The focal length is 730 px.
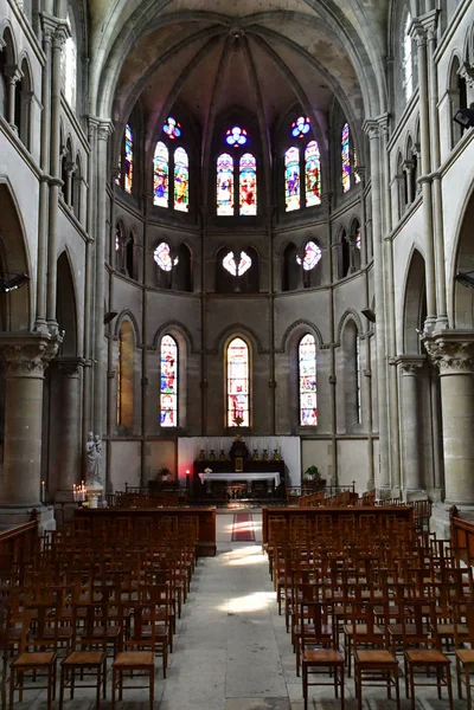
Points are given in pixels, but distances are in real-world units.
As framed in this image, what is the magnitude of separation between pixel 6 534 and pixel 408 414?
14603 millimetres

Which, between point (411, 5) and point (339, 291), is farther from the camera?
point (339, 291)

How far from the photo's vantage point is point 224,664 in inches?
375

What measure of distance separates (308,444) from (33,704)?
2911 centimetres

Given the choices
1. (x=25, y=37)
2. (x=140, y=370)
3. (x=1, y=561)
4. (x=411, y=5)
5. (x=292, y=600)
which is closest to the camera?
(x=292, y=600)

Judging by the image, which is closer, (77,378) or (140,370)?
(77,378)

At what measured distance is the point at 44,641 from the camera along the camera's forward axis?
26.3 feet

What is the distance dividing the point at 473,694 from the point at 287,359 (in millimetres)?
30116

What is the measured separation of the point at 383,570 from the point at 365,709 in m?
1.80

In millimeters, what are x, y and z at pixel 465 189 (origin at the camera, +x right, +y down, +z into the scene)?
(5778, -4187, 18547)

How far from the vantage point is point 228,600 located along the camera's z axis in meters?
13.6

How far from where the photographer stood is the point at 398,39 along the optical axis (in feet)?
88.4

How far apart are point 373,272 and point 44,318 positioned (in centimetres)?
1423

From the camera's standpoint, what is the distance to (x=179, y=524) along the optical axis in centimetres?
1855

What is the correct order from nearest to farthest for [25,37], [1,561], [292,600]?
[292,600] → [1,561] → [25,37]

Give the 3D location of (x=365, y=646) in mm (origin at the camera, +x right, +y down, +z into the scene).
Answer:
(1759, 3995, 10016)

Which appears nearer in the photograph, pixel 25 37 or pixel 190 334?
pixel 25 37

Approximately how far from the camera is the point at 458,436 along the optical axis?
780 inches

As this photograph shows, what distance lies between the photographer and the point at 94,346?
90.3ft

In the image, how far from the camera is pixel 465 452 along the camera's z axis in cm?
1975

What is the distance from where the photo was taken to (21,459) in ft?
63.4

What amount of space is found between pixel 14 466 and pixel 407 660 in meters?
13.9

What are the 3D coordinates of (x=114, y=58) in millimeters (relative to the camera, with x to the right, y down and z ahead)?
(-4776, -11559, 28516)
